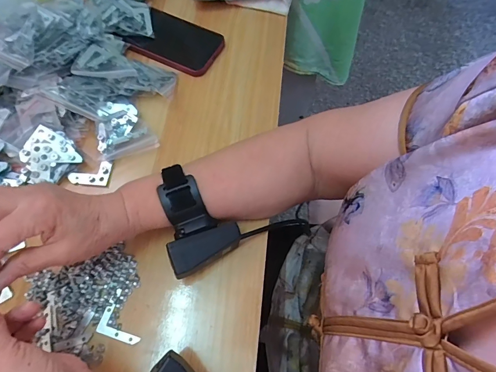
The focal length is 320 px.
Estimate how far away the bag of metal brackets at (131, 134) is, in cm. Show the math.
Edge pixels: (96, 137), (157, 137)
Physical span ≈ 7.2 cm
Apparent span = 157 - 96 = 61 px
Depth = focal length · physical span / apparent span = 320 · 7.2 / 61 = 37.8 cm
